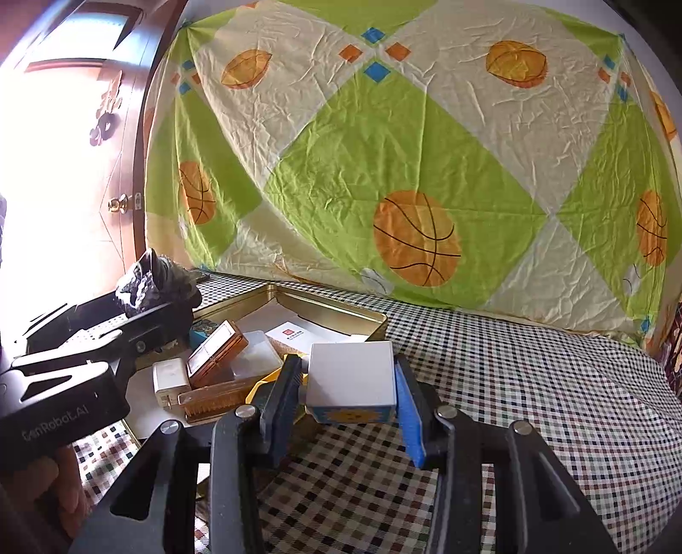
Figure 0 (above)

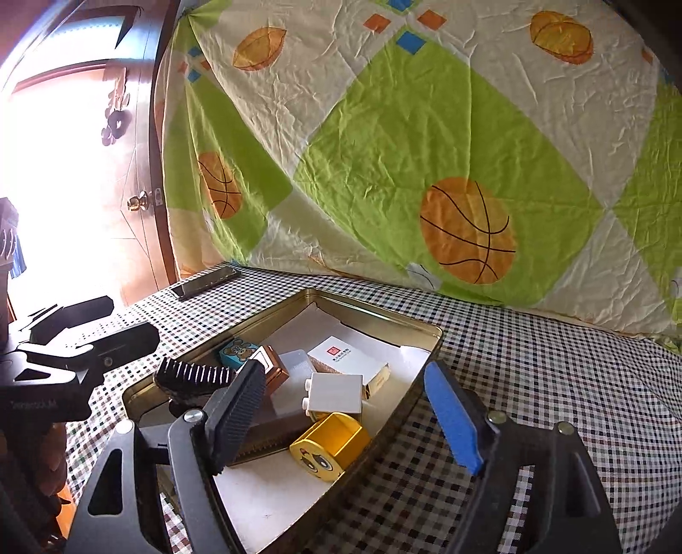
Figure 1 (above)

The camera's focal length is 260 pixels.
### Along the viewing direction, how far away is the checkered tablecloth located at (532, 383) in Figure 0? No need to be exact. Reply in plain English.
About 25 cm from the camera.

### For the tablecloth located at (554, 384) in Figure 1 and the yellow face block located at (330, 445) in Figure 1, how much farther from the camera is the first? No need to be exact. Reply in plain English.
Close to 9 cm.

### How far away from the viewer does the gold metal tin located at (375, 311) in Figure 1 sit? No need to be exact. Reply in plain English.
32 cm or so.

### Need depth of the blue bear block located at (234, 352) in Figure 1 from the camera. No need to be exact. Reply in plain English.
Approximately 25 cm.

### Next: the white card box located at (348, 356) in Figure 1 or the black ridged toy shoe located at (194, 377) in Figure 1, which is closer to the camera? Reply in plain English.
The black ridged toy shoe is the nearer one.

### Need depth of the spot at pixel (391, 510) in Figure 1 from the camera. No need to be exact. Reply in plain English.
About 14 cm.

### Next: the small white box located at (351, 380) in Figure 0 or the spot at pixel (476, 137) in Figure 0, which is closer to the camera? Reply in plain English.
The closer one is the small white box located at (351, 380) in Figure 0.

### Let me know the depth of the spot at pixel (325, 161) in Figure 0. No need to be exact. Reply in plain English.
42 cm, roughly.

